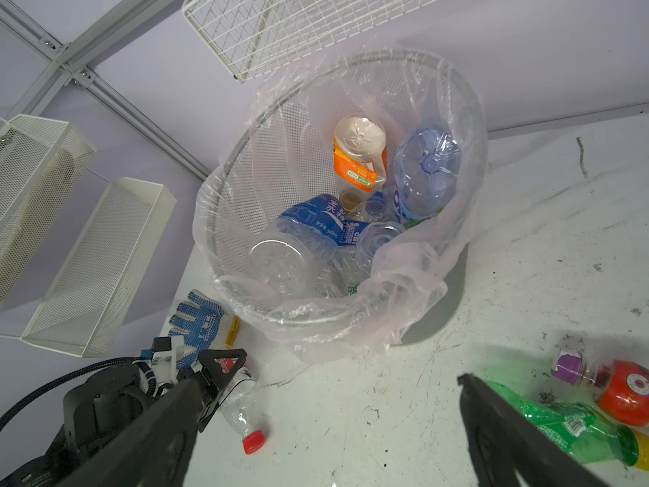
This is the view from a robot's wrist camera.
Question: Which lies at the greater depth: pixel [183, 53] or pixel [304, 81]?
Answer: pixel [183, 53]

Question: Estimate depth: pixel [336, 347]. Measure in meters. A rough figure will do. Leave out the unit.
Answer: 0.17

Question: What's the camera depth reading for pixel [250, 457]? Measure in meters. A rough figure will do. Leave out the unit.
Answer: 0.45

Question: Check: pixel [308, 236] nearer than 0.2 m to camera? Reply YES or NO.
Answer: NO.

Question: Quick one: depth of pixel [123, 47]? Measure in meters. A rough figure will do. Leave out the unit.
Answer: 0.51

